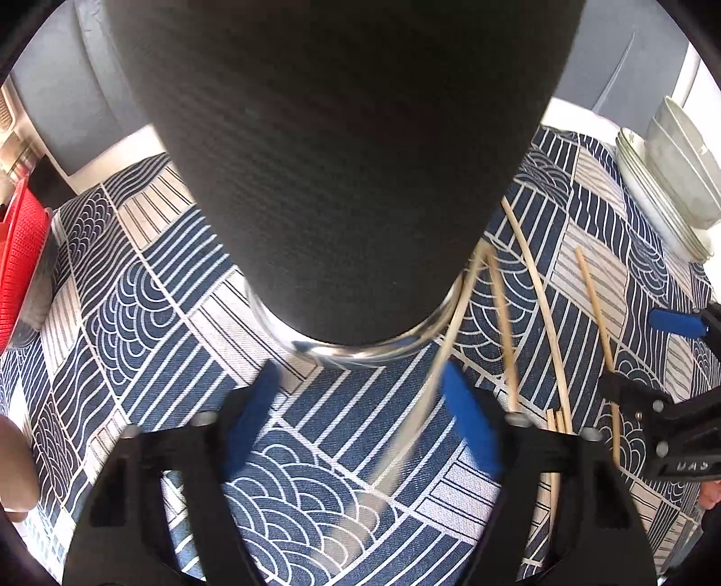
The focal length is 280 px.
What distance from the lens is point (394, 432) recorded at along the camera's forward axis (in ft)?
0.37

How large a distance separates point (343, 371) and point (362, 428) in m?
0.03

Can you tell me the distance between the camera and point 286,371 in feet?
0.41

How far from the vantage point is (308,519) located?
9.3 centimetres

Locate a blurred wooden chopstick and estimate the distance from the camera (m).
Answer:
(432,387), 0.120 m

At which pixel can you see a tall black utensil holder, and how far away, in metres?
(338, 180), 0.042 metres

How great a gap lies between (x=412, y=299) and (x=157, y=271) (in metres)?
0.16

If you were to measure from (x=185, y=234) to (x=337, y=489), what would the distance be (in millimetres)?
176

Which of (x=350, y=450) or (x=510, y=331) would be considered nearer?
(x=350, y=450)

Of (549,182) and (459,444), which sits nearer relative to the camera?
(459,444)

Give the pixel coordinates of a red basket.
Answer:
(23, 252)

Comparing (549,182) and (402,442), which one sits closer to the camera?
(402,442)

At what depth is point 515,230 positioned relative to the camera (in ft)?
0.51

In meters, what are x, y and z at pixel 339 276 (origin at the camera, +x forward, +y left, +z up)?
(0.069, 0.005, 0.004)

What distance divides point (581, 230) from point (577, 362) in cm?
10.9

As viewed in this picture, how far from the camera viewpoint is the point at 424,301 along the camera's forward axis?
0.323ft

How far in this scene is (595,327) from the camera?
0.13m

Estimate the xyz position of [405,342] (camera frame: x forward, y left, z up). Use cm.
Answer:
(12.4, -2.1, -2.2)

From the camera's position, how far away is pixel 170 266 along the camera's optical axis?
0.486 feet

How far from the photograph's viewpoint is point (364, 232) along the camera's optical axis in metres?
0.05
